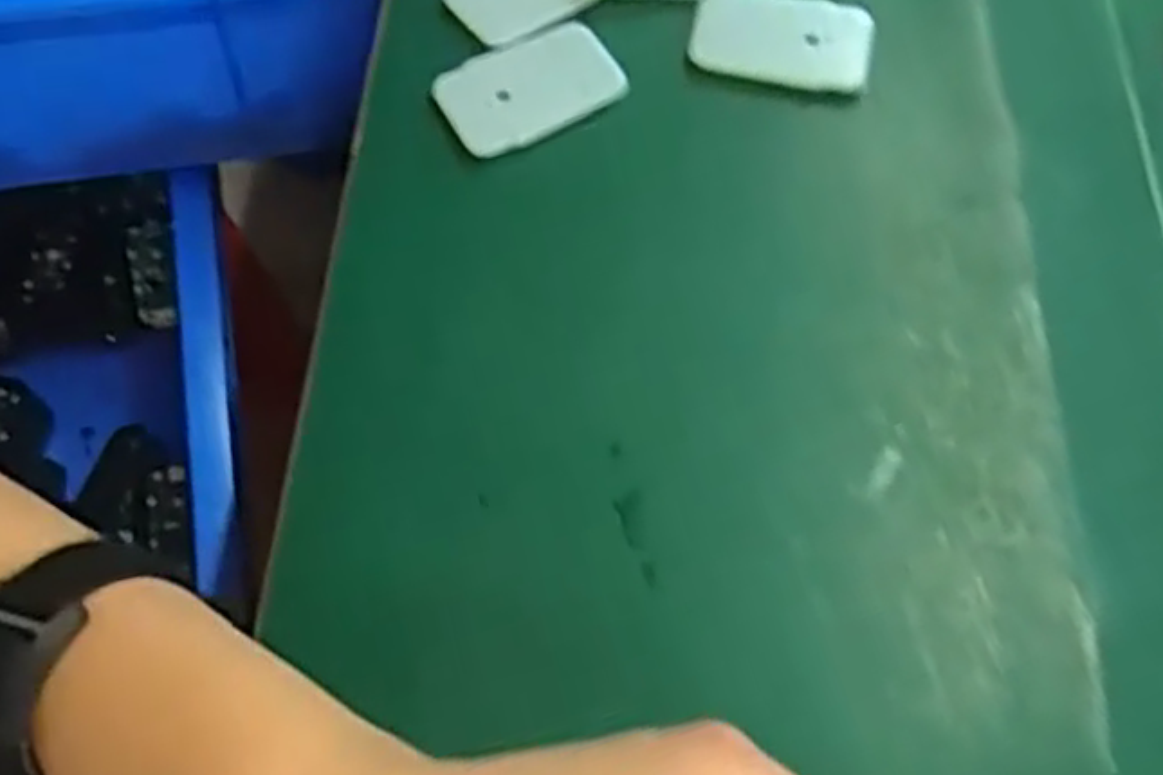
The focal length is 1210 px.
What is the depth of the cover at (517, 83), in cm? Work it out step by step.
Edge pixels: (450, 129), (607, 49)
Physical size ≈ 7.0 cm
Size in the image = √((607 - 450)² + (129 - 49)²) = 176 px
Distance from the camera = focal length × physical size / size in the image = 1210 × 7.0 / 176 = 48.1 cm
